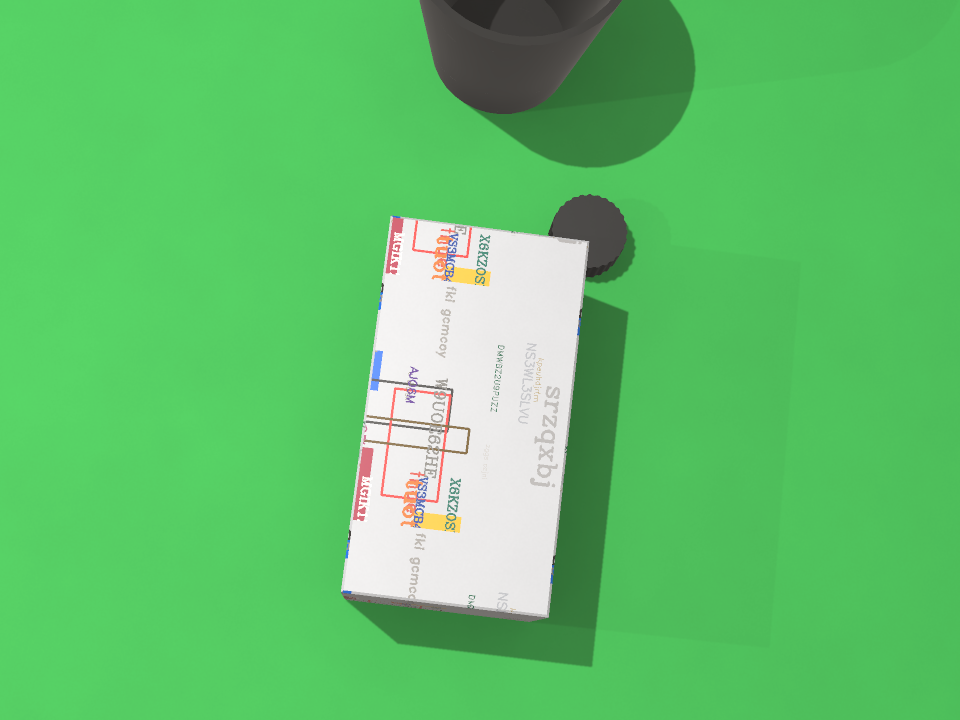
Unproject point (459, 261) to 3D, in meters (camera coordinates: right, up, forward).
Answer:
(-0.007, 0.033, 0.531)

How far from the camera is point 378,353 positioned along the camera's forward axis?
52.4cm

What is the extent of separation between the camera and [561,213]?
0.592m

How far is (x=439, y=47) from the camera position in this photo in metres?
0.564

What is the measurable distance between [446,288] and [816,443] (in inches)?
6.40

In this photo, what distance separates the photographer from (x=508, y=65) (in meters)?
0.540

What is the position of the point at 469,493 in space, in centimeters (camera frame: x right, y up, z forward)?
(-0.3, -4.3, 51.7)

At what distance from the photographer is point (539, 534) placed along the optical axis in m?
0.516

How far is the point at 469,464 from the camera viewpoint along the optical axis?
1.703 feet

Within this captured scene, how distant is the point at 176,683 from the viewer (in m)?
0.568

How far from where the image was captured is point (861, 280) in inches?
24.05

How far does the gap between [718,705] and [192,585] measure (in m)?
0.194

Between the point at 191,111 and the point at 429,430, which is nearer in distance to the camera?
the point at 429,430

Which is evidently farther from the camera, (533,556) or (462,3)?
(462,3)

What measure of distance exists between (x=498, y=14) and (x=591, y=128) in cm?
5.7

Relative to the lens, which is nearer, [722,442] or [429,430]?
[429,430]

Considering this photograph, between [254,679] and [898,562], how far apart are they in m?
0.239

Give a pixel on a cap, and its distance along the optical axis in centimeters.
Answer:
(592, 227), 59.1 centimeters
